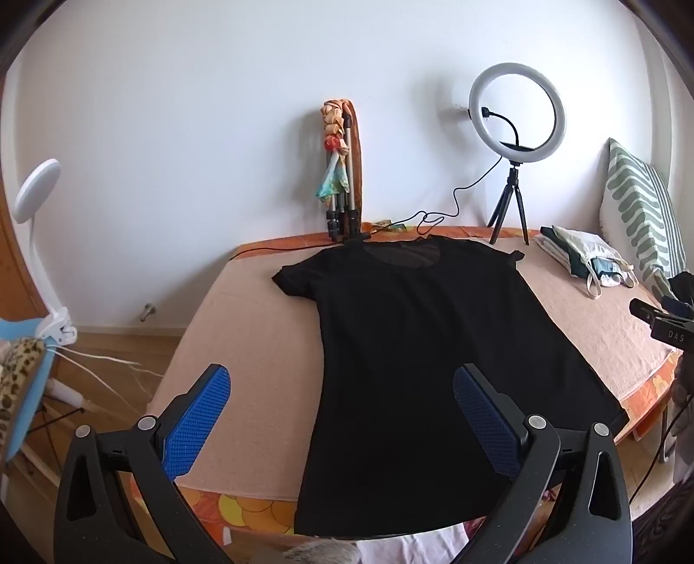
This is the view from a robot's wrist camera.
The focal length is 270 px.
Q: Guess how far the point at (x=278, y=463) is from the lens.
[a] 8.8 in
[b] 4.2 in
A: a
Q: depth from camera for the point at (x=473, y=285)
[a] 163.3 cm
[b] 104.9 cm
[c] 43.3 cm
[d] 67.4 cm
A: c
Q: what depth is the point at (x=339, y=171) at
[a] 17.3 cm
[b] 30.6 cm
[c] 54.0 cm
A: c
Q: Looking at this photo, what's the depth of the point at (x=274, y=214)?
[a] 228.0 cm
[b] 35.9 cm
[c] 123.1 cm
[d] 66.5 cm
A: d
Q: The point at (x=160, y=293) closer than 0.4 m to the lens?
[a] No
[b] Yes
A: a
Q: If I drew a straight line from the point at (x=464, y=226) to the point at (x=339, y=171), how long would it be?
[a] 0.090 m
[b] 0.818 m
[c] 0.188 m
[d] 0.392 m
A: d
